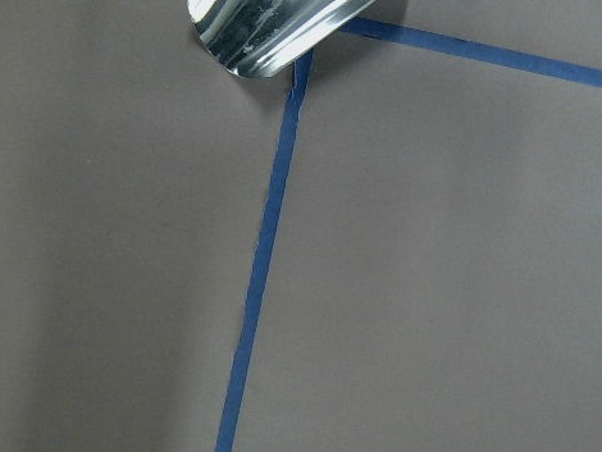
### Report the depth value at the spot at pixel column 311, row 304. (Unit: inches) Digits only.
14.1

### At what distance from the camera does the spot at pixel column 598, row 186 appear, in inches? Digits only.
14.1

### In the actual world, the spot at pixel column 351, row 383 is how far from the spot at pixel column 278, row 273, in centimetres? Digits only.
8.1

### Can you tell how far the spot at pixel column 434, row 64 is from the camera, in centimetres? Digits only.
35.7

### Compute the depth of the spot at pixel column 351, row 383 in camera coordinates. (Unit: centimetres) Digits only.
35.9

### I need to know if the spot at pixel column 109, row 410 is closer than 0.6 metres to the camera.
Yes

